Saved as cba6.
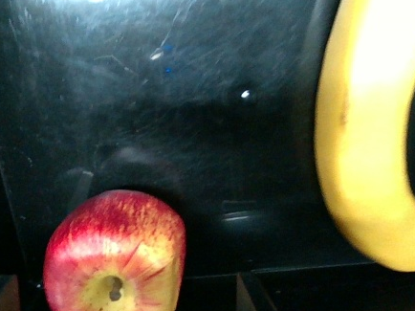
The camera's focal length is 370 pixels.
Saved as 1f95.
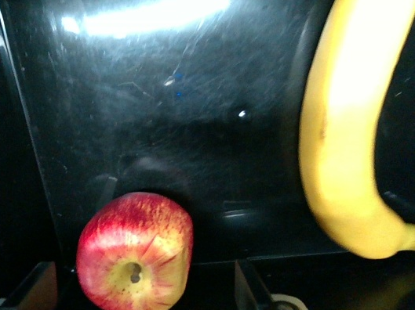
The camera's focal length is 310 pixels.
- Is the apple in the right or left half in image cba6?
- left
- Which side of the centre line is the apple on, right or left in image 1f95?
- left
